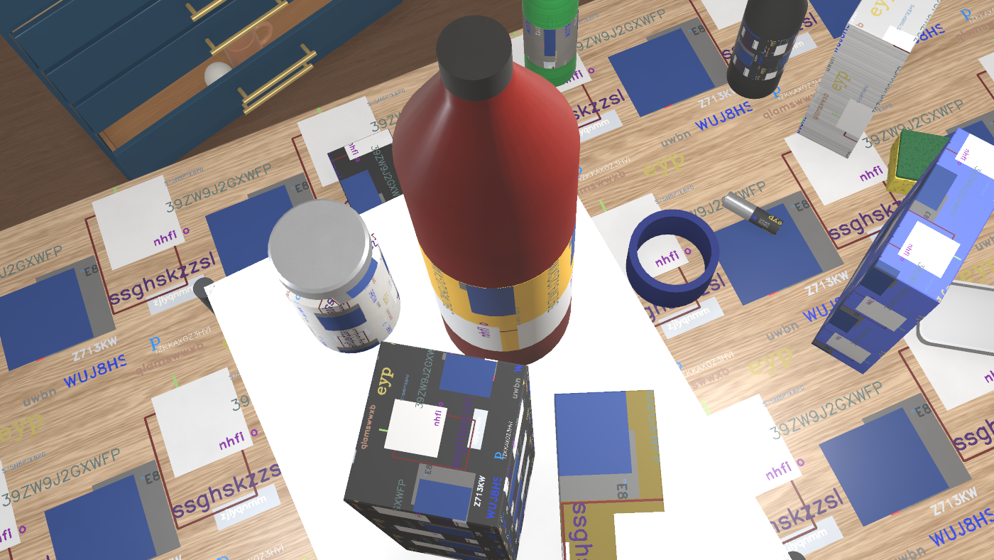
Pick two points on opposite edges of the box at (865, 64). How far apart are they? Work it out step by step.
Physical size ≈ 6.2 cm
Edges: (836, 47), (892, 80)
Size in the image = √((892 - 836)² + (80 - 47)²) = 65 px
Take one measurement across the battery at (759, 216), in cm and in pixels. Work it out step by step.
Physical size ≈ 6.5 cm
Edges: (725, 197), (779, 228)
Size in the image = √((779 - 725)² + (228 - 197)²) = 62 px
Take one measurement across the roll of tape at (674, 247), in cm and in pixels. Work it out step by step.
Physical size ≈ 10.2 cm
Edges: (660, 305), (684, 210)
Size in the image = √((684 - 660)² + (305 - 210)²) = 98 px
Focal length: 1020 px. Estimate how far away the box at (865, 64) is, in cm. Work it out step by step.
Distance from the camera = focal length · physical size / size in the image = 1020 · 6.2 / 65 = 97.3 cm
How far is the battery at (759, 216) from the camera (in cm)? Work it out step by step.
Distance from the camera = focal length · physical size / size in the image = 1020 · 6.5 / 62 = 106.9 cm
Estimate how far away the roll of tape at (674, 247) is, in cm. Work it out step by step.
Distance from the camera = focal length · physical size / size in the image = 1020 · 10.2 / 98 = 106.2 cm
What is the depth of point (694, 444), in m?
0.652
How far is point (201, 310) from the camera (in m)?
1.098
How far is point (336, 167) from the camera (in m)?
1.120
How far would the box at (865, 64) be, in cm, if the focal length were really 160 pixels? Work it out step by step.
Distance from the camera = focal length · physical size / size in the image = 160 · 6.2 / 65 = 15.3 cm
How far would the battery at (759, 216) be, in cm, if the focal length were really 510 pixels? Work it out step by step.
Distance from the camera = focal length · physical size / size in the image = 510 · 6.5 / 62 = 53.5 cm
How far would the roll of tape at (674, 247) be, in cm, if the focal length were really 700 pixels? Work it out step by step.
Distance from the camera = focal length · physical size / size in the image = 700 · 10.2 / 98 = 72.9 cm
